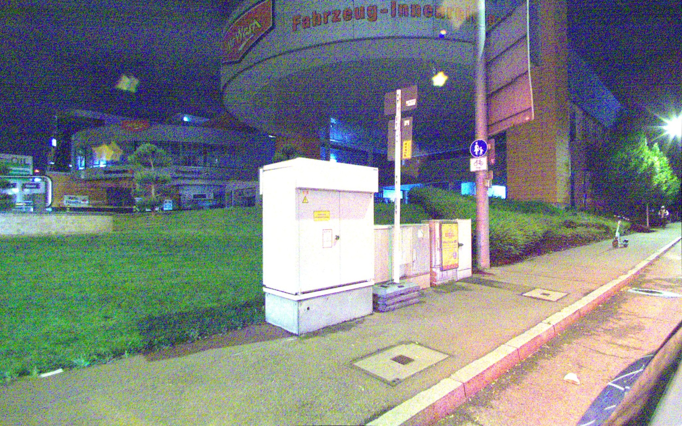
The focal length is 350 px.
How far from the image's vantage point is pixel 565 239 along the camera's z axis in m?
14.5

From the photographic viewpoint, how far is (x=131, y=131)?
156 feet

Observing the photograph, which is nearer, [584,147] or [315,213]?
[315,213]

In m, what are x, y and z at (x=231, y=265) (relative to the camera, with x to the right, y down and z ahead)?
(-1.86, 0.96, 6.23)

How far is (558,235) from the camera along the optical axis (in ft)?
49.5

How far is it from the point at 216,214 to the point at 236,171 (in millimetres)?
41272

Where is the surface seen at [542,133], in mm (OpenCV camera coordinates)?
(14339, -5054, 24480)

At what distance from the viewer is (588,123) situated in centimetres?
4106

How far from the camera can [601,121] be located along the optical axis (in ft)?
132

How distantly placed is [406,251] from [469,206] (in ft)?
23.1

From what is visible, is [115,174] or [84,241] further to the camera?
[115,174]

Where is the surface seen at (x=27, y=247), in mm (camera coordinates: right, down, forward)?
(-4674, 562, 5342)

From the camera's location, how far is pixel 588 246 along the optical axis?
534 inches

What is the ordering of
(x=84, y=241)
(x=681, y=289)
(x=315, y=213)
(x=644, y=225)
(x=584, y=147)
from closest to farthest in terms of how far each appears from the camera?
(x=315, y=213) < (x=84, y=241) < (x=681, y=289) < (x=644, y=225) < (x=584, y=147)

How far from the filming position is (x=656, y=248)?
1296 cm

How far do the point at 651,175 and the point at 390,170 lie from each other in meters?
30.2

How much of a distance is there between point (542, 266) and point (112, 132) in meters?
54.3

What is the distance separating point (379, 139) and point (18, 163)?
5067 cm

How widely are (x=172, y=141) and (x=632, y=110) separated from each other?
168 ft

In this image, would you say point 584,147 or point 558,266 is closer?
point 558,266

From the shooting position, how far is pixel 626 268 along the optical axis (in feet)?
28.0

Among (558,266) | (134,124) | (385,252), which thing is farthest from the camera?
(134,124)

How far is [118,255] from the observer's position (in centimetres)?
568
